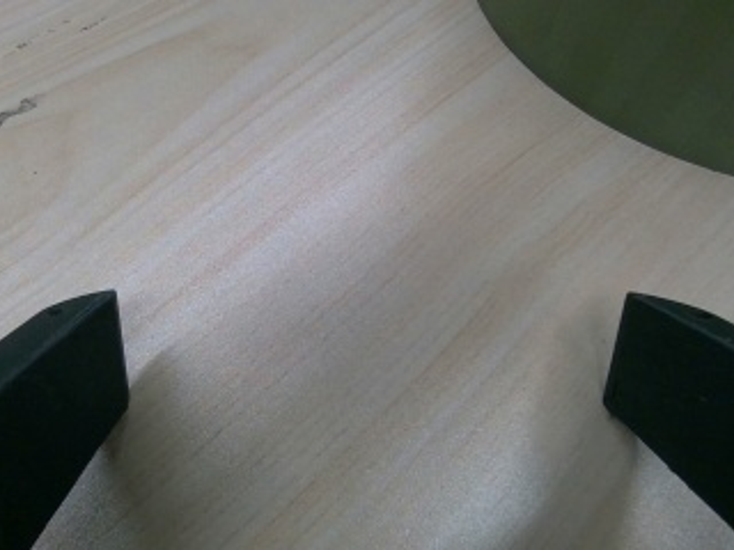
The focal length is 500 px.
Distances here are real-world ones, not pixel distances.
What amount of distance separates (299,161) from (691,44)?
8.8 centimetres

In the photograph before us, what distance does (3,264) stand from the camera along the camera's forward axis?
4.06 inches

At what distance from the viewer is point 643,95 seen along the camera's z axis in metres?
0.124

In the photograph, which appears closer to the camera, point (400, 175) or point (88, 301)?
point (88, 301)

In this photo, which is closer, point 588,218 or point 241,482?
point 241,482

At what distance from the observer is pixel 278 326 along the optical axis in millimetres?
103

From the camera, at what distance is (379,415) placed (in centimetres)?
9.7

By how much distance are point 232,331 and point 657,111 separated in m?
0.112

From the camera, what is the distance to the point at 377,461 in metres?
0.093

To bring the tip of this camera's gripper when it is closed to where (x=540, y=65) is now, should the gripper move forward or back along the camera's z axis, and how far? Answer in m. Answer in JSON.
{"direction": "forward", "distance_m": 0.025}

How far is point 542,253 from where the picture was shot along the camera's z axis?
4.60 inches

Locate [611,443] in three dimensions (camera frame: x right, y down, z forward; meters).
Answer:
(0.046, 0.032, 0.099)

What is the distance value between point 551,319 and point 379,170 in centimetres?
5.2

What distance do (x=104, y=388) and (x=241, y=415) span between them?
1.09 inches

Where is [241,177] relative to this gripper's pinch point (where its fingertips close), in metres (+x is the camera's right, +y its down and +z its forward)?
(-0.029, -0.031, 0.005)

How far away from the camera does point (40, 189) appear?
0.112 meters

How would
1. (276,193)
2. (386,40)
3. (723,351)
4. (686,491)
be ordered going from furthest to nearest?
(386,40) > (276,193) > (686,491) > (723,351)

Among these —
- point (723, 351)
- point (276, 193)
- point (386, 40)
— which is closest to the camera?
point (723, 351)

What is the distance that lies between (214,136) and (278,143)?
0.017 m

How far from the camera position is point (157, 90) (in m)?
0.129

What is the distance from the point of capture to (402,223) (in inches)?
4.60

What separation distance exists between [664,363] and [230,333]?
0.077 m

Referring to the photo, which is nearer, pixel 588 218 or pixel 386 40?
pixel 588 218

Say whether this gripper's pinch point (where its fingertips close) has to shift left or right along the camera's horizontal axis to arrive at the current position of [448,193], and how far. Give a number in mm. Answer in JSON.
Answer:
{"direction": "right", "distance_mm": 20}

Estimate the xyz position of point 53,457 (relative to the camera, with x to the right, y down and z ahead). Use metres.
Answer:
(-0.042, 0.024, 0.062)

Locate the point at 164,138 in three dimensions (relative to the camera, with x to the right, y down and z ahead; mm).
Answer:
(-52, -35, 122)

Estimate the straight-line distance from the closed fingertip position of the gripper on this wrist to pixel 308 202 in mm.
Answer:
28
